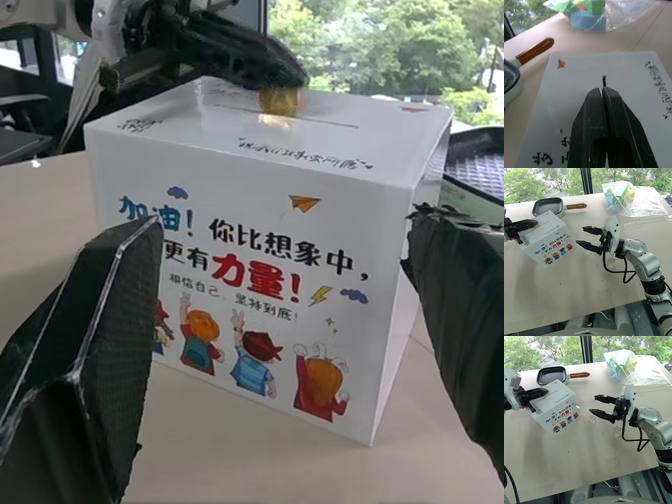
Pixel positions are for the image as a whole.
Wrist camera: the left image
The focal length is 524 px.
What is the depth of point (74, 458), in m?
0.06
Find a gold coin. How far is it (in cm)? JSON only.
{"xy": [280, 98], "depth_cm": 28.1}
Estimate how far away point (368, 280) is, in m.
0.22
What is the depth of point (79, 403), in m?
0.06
